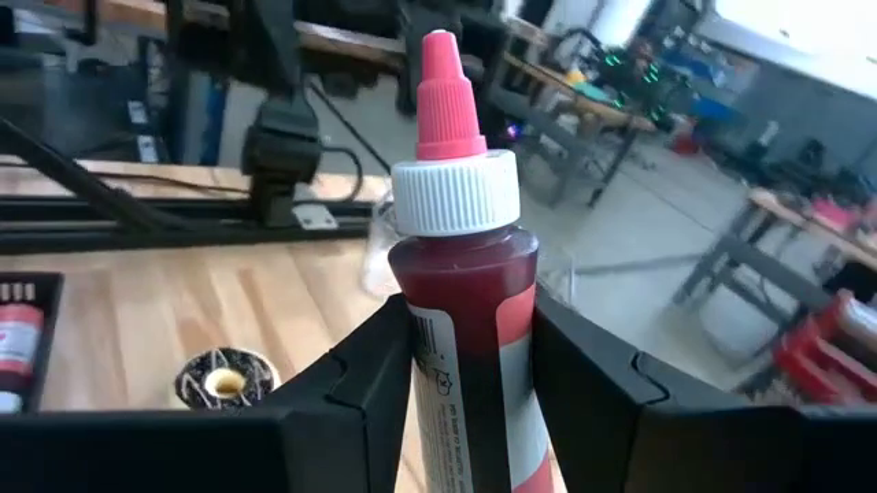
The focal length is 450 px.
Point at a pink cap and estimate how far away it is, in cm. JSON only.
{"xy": [448, 132], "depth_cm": 8.9}
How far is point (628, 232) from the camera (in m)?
3.707
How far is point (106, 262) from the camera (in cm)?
44.7
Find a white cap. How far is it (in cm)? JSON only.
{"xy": [455, 193], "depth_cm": 8.7}
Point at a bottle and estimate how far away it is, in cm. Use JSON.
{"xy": [463, 260], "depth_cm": 8.8}
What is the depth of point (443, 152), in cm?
9.0
